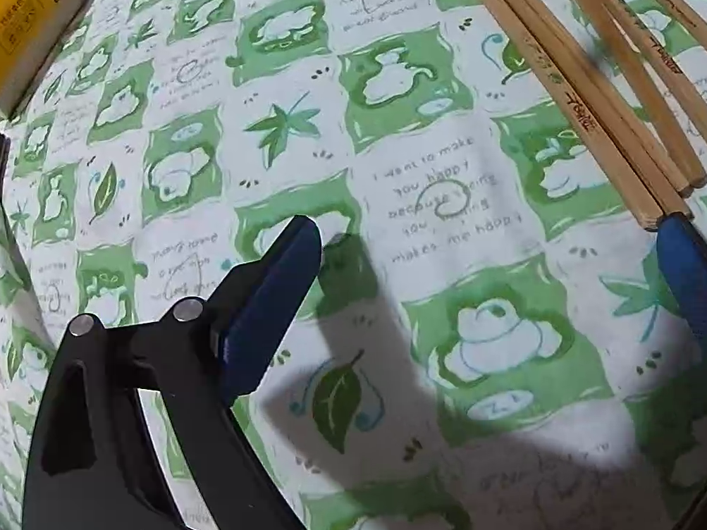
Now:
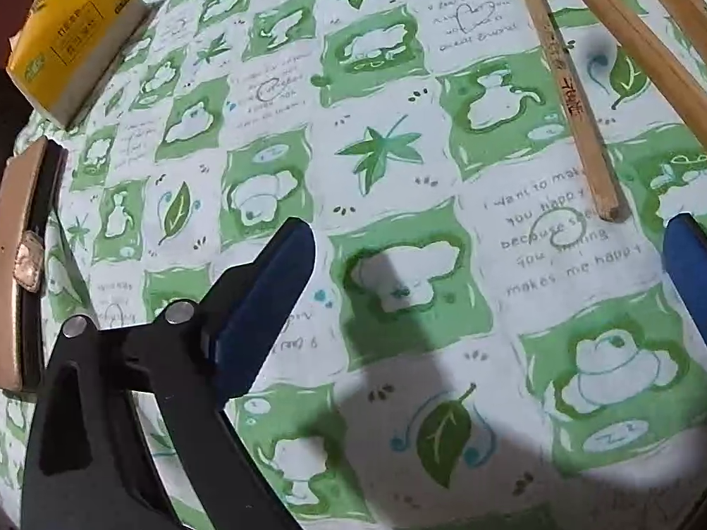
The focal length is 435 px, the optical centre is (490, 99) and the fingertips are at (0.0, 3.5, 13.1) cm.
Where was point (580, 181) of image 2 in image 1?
[465, 154]
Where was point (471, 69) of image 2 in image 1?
[371, 47]
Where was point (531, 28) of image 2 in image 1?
[431, 7]
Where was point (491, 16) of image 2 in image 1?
out of view
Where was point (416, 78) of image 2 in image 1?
[320, 57]
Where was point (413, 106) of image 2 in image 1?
[315, 83]
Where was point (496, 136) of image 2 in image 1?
[389, 110]
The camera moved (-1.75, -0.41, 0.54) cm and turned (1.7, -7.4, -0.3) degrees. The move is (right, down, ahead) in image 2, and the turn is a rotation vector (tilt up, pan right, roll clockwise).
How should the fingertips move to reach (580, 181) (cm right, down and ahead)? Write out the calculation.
Match in image 1: (465, 154)
Lens distortion: small
Without the rotation = (465, 154) rotated by (-1.7, 7.4, 0.3) degrees = (521, 167)
Disparity in x = 521 − 580 = -59 px
Pixels from centre = 521 − 490 = 31 px
Depth = (focal length × move right − pixels from centre × move ahead) ÷ disparity = (435 × (-1.75) − 31 × 0.54) ÷ (-59) = (-761.25 − 16.74) ÷ (-59) = -777.99 ÷ (-59) = 13.2 cm
Right of the camera = (x − centre x) × depth ÷ focal length = (580 − 490) × 13.2 ÷ 435 = 2.7 cm
Down from the camera = (y − centre y) × depth ÷ focal length = (181 − 99) × 13.2 ÷ 435 = 2.5 cm
From the fingertips = (right, down, depth) − fingertips = (2.7, 2.5, 13.2) − (0.0, 3.5, 13.1) = (2.7, -1.0, 0.1) cm
Would the fingertips close on that exact spot? maybe
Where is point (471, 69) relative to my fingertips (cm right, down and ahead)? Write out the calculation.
Match in image 1: (371, 47)
Lens distortion: too large to triangulate
Depth by eye ≈ 16.2 cm
Right of the camera = (x − centre x) × depth ÷ focal length = (471 − 490) × 16.2 ÷ 435 = -0.7 cm
Down from the camera = (y − centre y) × depth ÷ focal length = (69 − 99) × 16.2 ÷ 435 = -1.1 cm
From the fingertips = (right, down, depth) − fingertips = (-0.7, -1.1, 16.2) − (0.0, 3.5, 13.1) = (-0.7, -4.6, 3.1) cm
Would the fingertips close on that exact spot? no
